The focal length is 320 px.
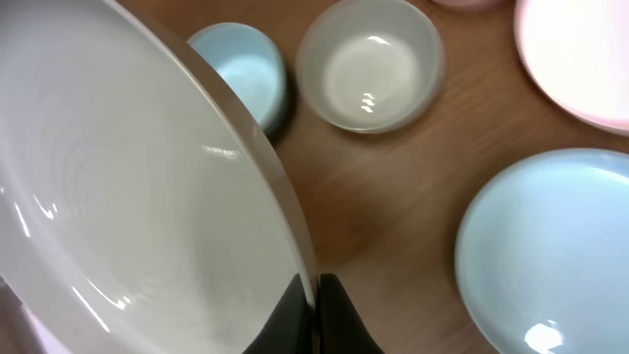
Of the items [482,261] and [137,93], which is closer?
[137,93]

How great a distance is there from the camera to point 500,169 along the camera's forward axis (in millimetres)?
280

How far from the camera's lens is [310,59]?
323 millimetres

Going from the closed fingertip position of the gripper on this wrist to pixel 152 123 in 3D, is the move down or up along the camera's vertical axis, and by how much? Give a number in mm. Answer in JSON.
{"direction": "up", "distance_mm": 52}

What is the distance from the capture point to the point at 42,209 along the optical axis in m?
0.15

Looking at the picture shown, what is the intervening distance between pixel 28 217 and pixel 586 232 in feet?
1.24

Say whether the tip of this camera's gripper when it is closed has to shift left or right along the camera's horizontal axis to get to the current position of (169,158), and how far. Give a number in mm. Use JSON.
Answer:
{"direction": "left", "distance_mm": 48}

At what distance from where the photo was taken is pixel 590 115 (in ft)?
0.85

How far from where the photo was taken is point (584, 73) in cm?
26.6

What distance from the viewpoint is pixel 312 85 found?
1.052 ft

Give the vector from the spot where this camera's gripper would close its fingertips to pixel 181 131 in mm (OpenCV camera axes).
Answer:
(-41, -49, 5)

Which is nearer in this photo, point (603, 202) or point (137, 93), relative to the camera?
point (137, 93)

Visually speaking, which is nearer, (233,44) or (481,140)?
(481,140)

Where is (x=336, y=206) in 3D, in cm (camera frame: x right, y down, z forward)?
(2.4, 3.0, 31.3)

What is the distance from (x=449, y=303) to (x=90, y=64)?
305 millimetres

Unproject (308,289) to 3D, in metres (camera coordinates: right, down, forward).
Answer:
(-0.001, 0.029, 0.080)

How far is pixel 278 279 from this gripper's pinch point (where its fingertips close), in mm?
15

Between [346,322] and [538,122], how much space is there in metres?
0.29

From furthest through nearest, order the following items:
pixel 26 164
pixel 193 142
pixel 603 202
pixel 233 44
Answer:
pixel 233 44, pixel 603 202, pixel 26 164, pixel 193 142

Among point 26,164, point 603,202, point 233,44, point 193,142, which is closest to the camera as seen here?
point 193,142

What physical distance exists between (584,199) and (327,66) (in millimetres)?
255

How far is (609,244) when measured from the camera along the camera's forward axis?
10.08 inches

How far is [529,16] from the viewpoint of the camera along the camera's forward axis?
0.28 metres

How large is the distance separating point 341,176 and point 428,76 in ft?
0.41

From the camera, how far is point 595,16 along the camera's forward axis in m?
0.27

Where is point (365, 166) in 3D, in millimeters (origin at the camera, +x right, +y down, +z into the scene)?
(52, -9, 309)

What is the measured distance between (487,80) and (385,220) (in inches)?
6.20
